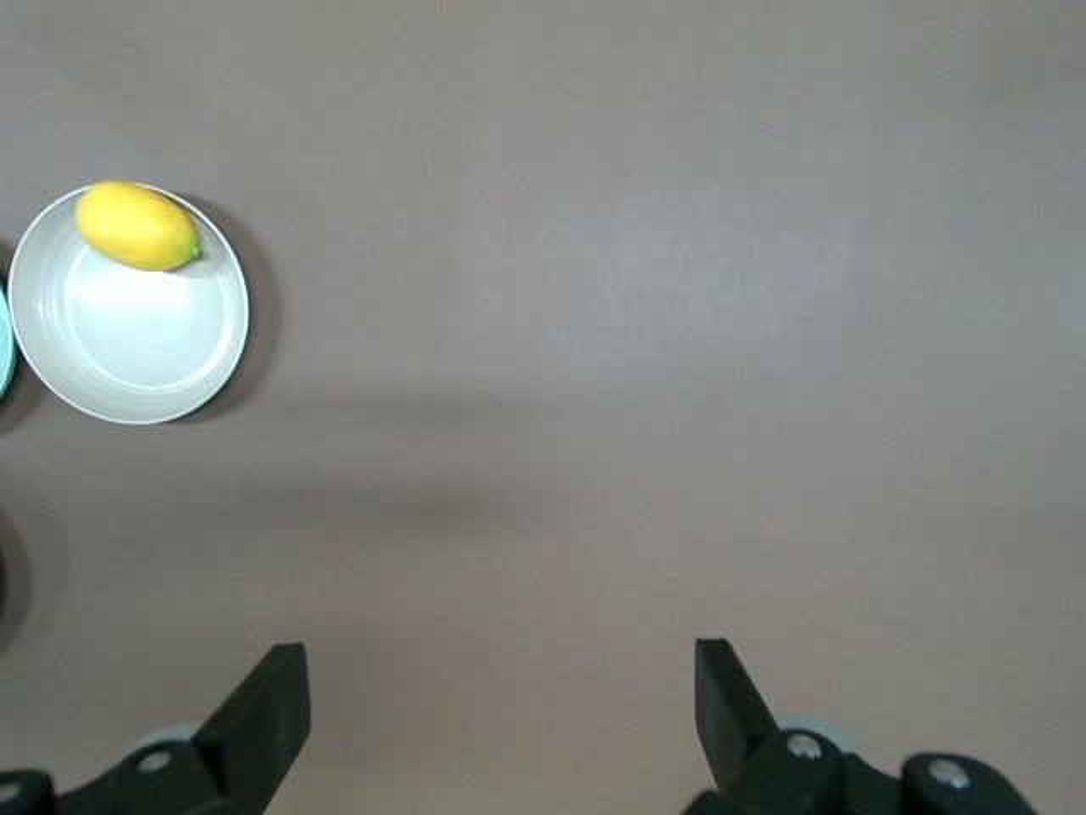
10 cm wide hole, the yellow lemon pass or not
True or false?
true
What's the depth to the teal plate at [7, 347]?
~55 cm
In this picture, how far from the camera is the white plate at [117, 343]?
~56 cm
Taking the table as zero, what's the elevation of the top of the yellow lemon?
~7 cm
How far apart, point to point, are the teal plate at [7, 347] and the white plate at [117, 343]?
~9 cm
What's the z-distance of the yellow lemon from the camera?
~49 cm
